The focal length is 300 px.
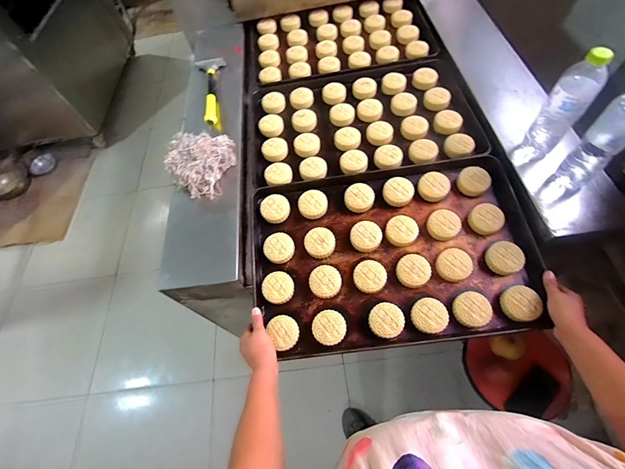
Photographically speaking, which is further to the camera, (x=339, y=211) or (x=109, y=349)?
(x=109, y=349)

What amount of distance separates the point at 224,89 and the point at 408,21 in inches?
26.13

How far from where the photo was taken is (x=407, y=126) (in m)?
0.81

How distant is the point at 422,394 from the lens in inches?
49.90

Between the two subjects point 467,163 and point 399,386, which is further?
point 399,386

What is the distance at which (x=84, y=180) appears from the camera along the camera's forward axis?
2.09m

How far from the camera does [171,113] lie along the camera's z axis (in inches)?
90.88

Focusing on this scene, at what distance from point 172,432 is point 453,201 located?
59.72 inches

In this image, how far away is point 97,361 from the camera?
1.51 m

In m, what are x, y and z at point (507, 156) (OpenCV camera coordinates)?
(0.470, -0.188, 0.726)

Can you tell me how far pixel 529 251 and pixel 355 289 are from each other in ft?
1.20

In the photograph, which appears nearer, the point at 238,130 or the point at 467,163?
the point at 467,163

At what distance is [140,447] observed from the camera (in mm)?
1325

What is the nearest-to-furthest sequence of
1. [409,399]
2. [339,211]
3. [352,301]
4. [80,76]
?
[352,301] < [339,211] < [409,399] < [80,76]

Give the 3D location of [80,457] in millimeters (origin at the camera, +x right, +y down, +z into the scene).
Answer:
(-997, 959, 1294)

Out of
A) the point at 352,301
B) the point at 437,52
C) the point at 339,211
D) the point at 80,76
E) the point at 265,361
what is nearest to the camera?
the point at 265,361

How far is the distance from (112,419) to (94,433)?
7.8 centimetres

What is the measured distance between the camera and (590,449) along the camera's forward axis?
0.879ft

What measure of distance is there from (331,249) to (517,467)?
0.47m

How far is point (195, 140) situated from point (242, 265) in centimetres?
36.2

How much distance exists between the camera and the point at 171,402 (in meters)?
1.44

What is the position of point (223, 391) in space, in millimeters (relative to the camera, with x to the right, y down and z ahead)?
(-410, 723, 1386)

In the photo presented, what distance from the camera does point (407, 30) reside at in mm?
987
